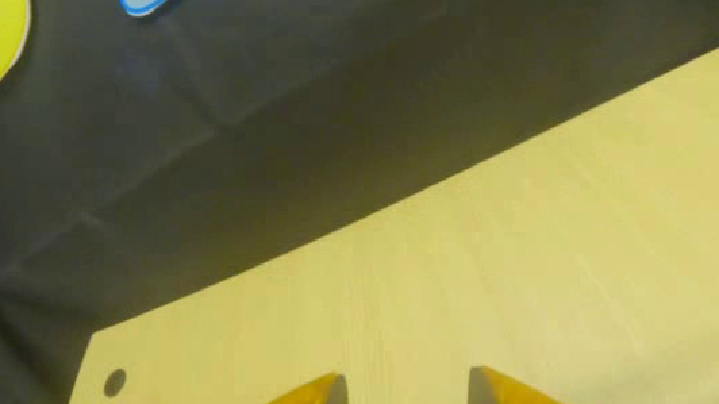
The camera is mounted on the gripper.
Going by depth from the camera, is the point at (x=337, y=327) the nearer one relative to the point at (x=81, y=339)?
Yep.
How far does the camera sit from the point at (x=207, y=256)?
57.2 cm.
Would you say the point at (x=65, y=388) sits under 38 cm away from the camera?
Nope.
